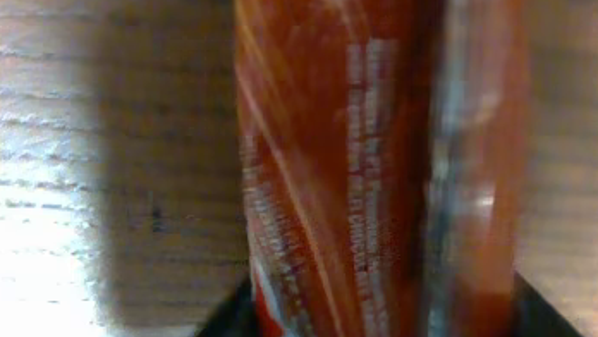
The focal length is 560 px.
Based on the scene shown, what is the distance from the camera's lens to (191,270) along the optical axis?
10.2cm

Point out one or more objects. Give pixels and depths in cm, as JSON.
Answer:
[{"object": "orange plastic packet", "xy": [358, 100], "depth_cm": 7.2}]

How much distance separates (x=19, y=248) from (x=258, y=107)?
52mm

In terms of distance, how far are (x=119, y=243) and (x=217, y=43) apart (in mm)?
37

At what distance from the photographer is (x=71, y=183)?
96mm

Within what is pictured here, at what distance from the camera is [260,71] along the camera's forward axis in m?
0.072

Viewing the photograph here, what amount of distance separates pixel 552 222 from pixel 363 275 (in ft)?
0.174

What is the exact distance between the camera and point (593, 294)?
11.3cm

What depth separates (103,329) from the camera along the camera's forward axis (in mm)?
104

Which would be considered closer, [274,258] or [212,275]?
[274,258]

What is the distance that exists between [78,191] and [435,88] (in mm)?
60

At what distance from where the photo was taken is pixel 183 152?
0.314 ft

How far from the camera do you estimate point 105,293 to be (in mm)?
102

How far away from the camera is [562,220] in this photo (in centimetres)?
10.7

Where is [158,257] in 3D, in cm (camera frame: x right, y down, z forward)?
(-2.3, 1.5, 10.1)

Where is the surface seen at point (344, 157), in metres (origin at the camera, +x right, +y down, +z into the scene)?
(0.006, -0.002, 0.073)

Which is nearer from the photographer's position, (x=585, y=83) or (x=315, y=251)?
(x=315, y=251)
